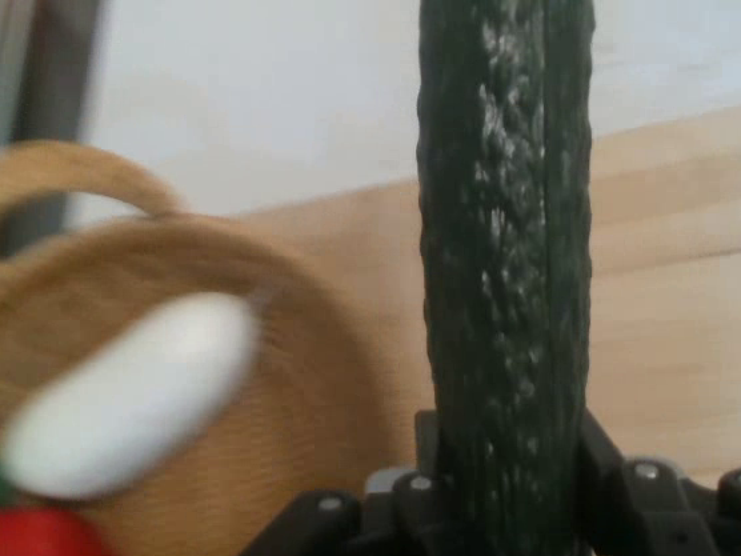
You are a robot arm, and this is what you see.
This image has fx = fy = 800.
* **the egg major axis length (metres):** 0.133
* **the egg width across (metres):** 0.059
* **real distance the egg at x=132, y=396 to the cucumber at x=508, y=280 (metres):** 0.263
